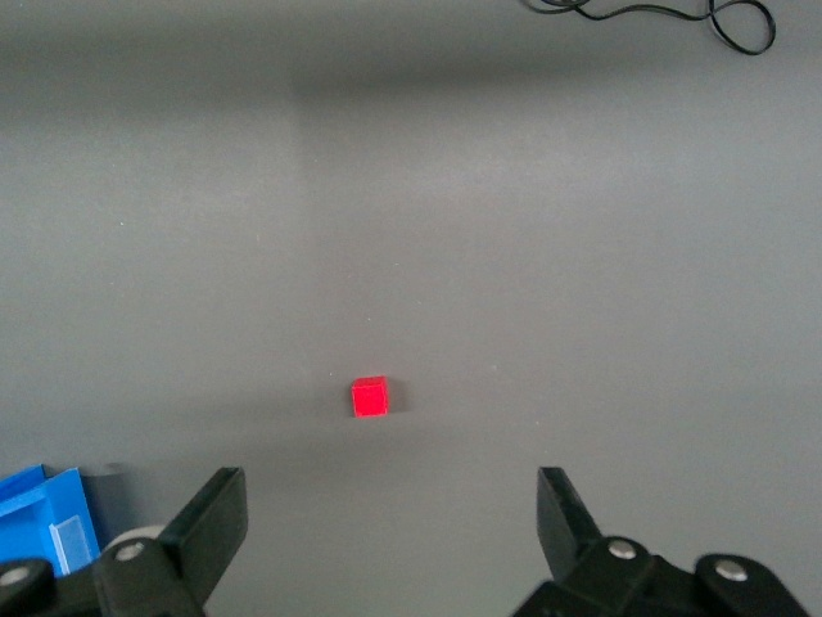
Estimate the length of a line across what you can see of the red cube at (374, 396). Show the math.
Real size ~ 4.0 cm
Opposite edges: (352, 398), (388, 395)
Apparent size = sqrt((388 - 352)**2 + (398 - 395)**2) = 36 px
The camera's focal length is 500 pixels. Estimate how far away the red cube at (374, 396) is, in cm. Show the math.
Distance = focal length * real size / apparent size = 500 * 4.0 / 36 = 55.6 cm
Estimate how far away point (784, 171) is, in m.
0.549
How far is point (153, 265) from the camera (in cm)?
56.7
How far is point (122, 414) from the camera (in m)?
0.591
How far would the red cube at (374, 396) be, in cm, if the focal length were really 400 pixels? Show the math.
Distance = focal length * real size / apparent size = 400 * 4.0 / 36 = 44.4 cm
